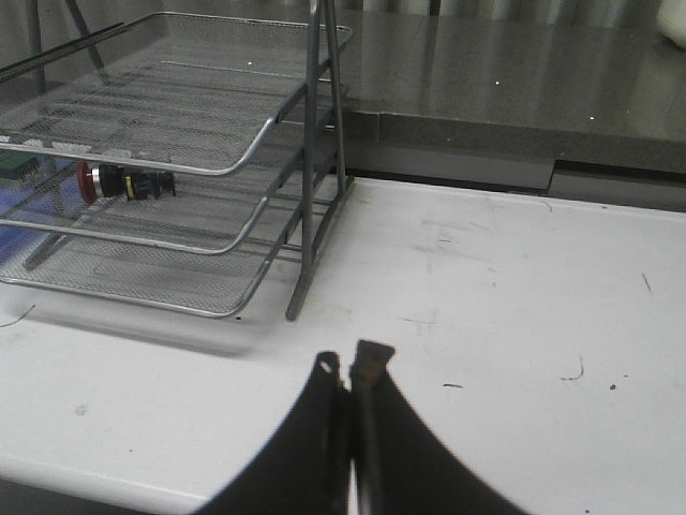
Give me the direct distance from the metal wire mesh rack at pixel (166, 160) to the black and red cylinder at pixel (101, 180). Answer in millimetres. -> 97 mm
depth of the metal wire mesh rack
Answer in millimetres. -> 402 mm
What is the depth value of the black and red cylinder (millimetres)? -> 462 mm
